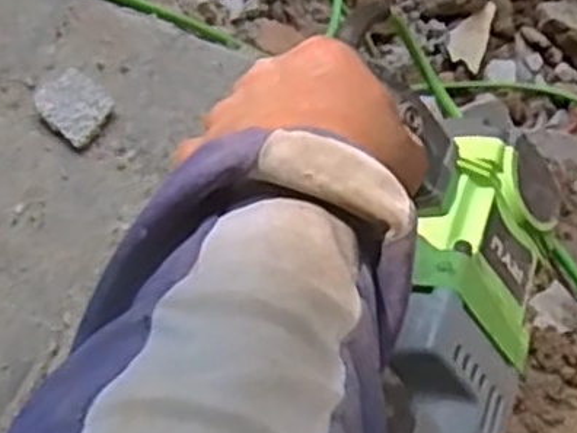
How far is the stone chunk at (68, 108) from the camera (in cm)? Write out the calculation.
Edges: (40, 81), (101, 132)
Real span ≈ 4.8 cm
Span in pixels = √((101 − 40)² + (132 − 81)²) = 80 px
Focal length ≈ 890 px
Distance from the camera = focal length × real span ÷ span in pixels = 890 × 4.8 ÷ 80 = 53.4 cm
